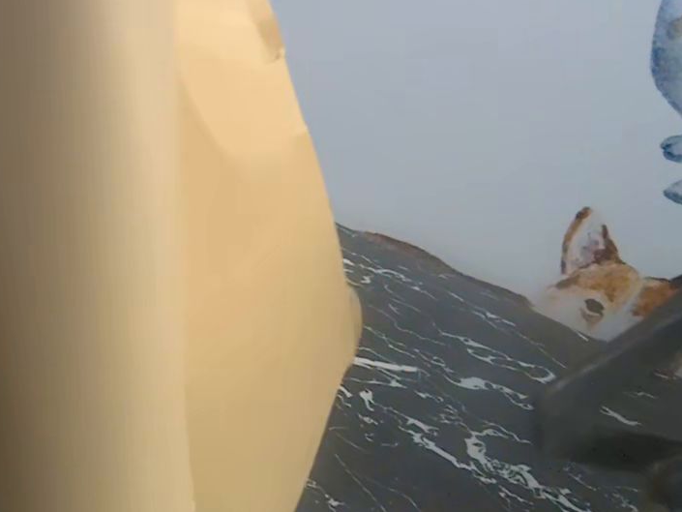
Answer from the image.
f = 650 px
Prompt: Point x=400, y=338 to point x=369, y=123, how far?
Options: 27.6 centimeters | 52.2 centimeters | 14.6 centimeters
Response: 27.6 centimeters

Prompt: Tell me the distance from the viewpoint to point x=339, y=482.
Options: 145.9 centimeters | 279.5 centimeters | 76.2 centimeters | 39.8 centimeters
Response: 39.8 centimeters

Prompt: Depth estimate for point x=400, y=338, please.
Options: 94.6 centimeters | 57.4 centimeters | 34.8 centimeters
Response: 57.4 centimeters

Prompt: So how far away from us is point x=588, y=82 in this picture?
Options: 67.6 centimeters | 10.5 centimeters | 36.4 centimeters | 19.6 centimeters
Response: 67.6 centimeters

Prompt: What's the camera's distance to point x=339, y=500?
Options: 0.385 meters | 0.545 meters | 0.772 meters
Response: 0.385 meters

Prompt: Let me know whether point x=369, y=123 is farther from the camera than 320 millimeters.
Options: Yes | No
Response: Yes

